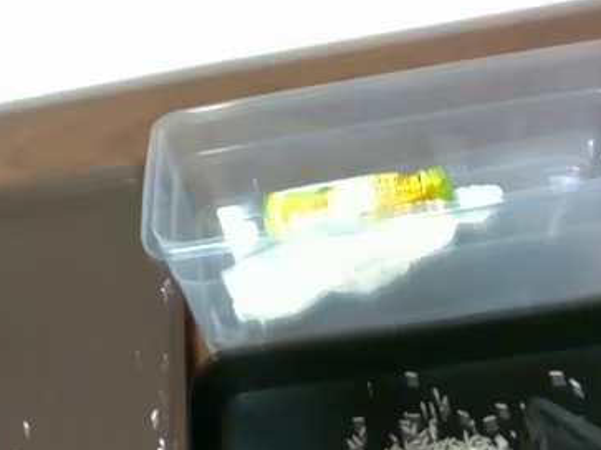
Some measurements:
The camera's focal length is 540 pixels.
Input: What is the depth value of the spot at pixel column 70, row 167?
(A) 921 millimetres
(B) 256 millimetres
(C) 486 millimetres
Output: C
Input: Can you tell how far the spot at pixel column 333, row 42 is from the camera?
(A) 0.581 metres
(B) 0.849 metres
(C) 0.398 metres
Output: A
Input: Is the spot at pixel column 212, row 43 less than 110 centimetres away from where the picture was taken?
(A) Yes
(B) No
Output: A
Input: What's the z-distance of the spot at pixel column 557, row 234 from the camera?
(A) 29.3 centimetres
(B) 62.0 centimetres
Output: A
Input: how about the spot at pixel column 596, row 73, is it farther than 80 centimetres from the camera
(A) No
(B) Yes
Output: A
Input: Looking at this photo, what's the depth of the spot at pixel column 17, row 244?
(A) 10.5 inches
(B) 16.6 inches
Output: B
